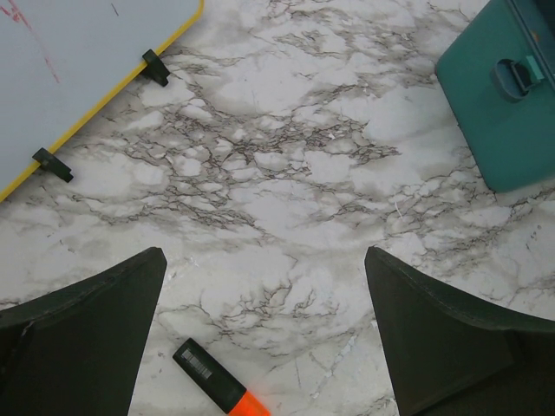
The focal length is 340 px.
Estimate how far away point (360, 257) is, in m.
0.383
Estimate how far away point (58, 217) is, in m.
0.337
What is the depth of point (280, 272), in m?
0.363
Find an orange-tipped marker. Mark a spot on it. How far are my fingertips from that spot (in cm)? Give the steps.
Where the fingertips would meet: pixel (264, 255), depth ≈ 14.9 cm
Orange-tipped marker: pixel (228, 393), depth ≈ 30.9 cm
Forward = object depth − fingertip depth = 30.9 − 14.9 = 16.0 cm
Right of the fingertips ≈ -4.1 cm
Down from the fingertips ≈ 14.8 cm
Distance = √(forward² + right² + down²) = √(16.0² + (-4.1)² + 14.8²) = 22.2 cm
